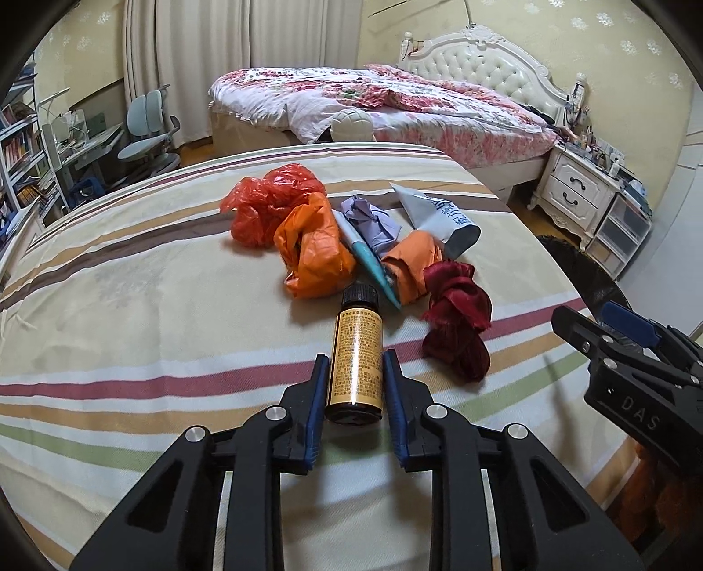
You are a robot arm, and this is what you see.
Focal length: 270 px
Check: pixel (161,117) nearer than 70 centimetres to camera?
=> no
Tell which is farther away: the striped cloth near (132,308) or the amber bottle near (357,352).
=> the striped cloth
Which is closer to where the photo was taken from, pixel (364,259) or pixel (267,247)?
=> pixel (364,259)
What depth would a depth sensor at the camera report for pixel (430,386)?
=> 12.4 centimetres
